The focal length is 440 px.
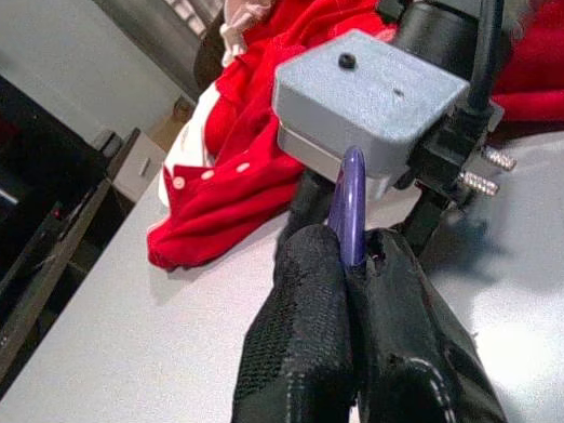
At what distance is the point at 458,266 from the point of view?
8.11 inches

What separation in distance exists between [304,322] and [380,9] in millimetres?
184

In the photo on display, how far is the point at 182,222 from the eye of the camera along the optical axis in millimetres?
415

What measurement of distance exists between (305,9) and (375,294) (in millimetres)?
543

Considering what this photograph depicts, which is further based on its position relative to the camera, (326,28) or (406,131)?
(326,28)

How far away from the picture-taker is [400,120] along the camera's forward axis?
137mm

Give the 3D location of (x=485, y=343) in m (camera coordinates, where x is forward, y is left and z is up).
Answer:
(0.173, -0.083, -0.054)

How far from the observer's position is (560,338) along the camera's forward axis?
0.505ft

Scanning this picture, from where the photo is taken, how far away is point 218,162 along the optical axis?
1.527 feet

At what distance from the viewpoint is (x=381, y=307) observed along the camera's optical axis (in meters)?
0.064

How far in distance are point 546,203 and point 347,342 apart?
0.172m

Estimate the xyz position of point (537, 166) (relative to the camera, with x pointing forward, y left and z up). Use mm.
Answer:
(207, -124, 22)

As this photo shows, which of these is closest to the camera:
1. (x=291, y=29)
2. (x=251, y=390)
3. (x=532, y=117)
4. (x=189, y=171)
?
(x=251, y=390)

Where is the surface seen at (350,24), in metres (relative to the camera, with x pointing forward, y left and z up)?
(0.456, -0.071, 0.195)

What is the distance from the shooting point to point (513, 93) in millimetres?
220

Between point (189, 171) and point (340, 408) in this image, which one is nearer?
point (340, 408)

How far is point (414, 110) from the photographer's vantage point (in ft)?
0.461

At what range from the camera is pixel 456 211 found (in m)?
0.227

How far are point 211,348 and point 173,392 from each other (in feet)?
0.135

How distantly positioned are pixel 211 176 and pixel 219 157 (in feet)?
0.263

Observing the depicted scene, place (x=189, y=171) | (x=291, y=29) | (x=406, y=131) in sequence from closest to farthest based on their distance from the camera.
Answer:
(x=406, y=131)
(x=189, y=171)
(x=291, y=29)

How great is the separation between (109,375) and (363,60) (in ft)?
1.240

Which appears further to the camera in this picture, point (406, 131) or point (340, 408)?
point (406, 131)
